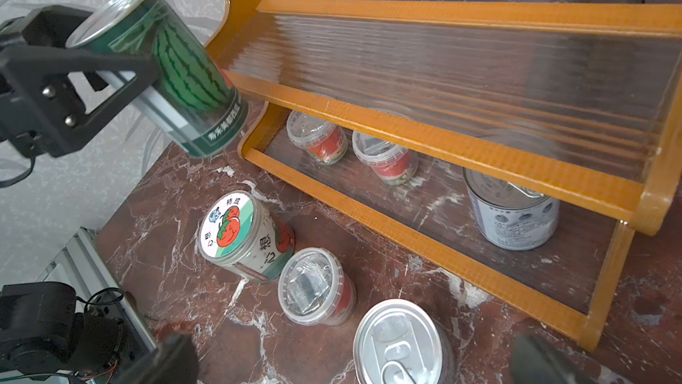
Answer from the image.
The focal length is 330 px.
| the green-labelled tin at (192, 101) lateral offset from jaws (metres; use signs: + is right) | -0.13 |
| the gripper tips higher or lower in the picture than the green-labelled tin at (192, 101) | lower |
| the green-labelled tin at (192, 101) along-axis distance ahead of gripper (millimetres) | 199 |
